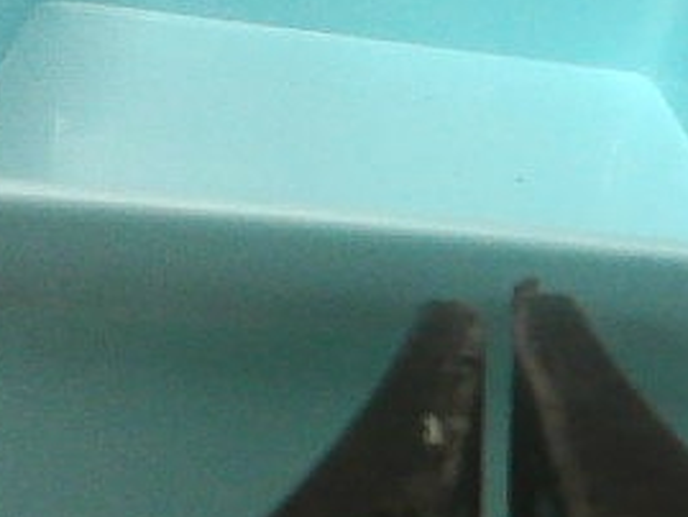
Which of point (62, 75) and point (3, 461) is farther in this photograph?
point (62, 75)

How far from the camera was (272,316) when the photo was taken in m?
0.144

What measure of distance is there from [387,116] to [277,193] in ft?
0.201

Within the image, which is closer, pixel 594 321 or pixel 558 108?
pixel 594 321

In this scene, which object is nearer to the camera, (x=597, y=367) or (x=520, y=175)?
(x=597, y=367)

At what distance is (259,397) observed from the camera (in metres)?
0.151

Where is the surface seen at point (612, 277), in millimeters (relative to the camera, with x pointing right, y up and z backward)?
(30, -2, -141)

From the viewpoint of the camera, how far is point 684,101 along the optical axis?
40.6cm

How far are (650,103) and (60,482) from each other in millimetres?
308

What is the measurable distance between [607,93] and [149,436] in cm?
30.1

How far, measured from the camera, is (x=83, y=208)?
0.135 metres

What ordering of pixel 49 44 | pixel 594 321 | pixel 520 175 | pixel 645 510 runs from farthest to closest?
pixel 49 44
pixel 520 175
pixel 594 321
pixel 645 510

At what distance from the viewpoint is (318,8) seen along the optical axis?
42.6cm

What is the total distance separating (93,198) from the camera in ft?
0.445

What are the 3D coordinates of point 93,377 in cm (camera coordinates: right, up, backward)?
(-2.8, -1.3, -14.9)

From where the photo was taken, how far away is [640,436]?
0.086 meters

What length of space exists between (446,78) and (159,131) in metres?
0.103

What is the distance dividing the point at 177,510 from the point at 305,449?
0.70 inches

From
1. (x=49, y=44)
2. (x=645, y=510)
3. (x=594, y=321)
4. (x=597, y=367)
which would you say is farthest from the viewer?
(x=49, y=44)

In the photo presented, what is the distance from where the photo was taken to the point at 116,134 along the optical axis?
0.357m

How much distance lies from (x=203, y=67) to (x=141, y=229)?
0.270m

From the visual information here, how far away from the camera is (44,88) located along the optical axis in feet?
1.226

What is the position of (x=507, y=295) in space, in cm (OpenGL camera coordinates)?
(1.8, -0.4, -14.3)
